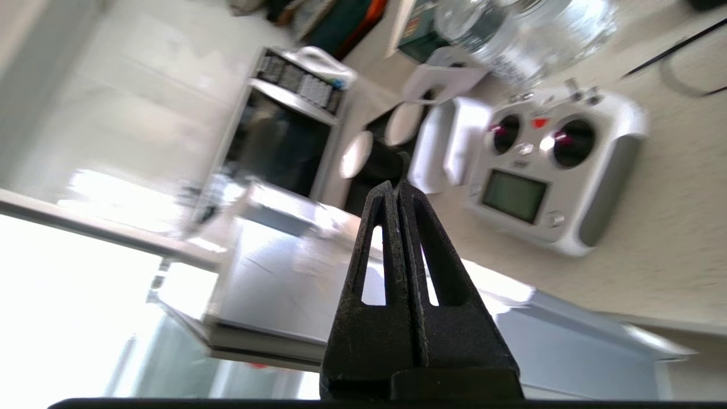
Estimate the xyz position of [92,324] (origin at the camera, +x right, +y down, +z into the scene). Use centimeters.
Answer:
(-40.7, 17.9, 55.9)

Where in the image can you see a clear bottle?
(523, 28)

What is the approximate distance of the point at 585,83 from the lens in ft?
1.398

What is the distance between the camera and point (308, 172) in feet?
3.256

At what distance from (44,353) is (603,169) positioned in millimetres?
738

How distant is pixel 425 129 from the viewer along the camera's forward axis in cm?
59.2

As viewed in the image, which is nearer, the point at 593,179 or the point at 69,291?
the point at 593,179

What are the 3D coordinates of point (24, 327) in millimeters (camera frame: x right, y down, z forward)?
(-472, 169, 518)

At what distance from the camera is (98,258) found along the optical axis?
578mm

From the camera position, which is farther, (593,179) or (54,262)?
(54,262)

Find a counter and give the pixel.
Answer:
(670, 238)

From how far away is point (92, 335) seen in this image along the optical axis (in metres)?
0.557

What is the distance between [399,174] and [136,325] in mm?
503

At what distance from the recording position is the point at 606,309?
0.325 meters

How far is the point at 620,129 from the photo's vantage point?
1.088ft

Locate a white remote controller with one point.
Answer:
(545,170)

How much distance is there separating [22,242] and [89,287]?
107mm

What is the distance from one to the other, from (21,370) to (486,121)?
2.435ft

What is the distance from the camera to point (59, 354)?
0.534 metres
